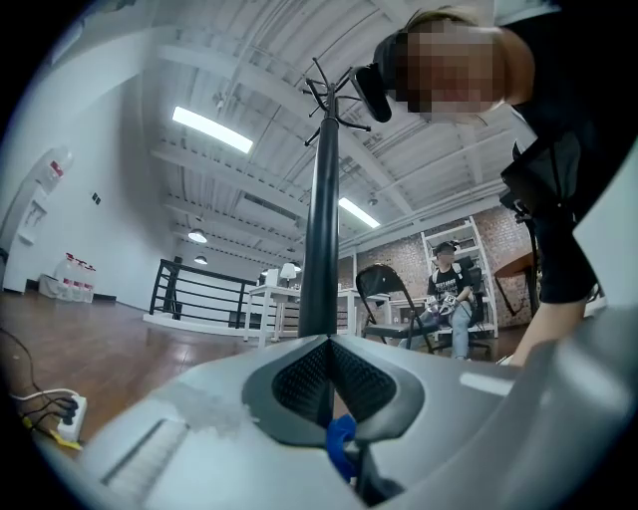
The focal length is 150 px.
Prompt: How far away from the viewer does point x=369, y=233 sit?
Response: 4.00m

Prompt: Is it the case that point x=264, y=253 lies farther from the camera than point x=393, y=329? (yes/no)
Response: yes

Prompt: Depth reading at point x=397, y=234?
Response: 3.69m

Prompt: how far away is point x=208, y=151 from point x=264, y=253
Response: 4.76m

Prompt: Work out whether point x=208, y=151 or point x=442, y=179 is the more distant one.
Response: point x=442, y=179

